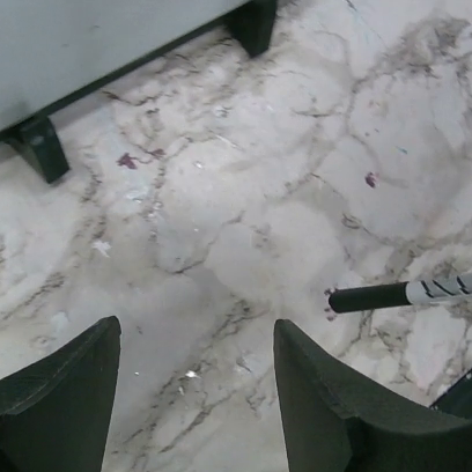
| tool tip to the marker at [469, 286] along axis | 28 mm. |
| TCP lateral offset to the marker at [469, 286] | Right by 107 mm. |
